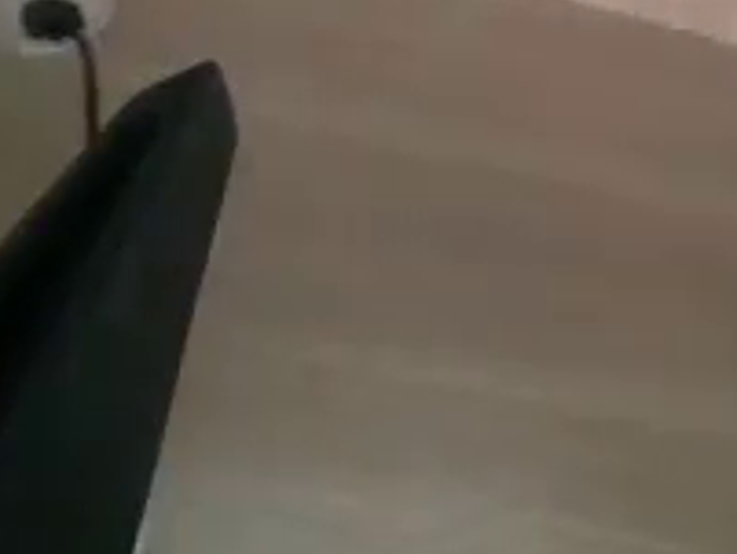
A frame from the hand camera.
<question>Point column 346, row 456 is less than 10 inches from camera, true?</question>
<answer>nope</answer>
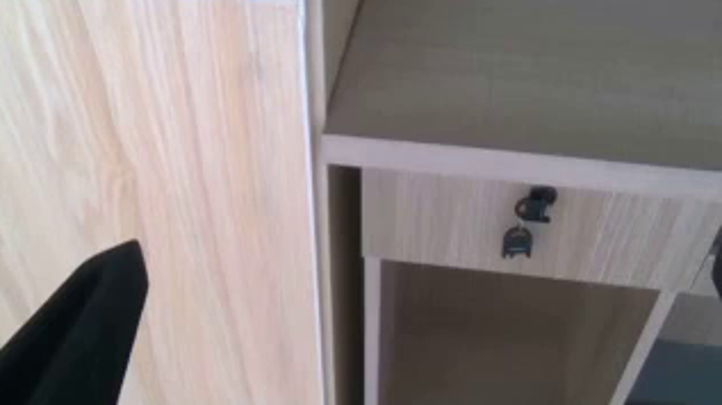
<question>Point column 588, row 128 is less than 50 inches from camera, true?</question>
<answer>yep</answer>
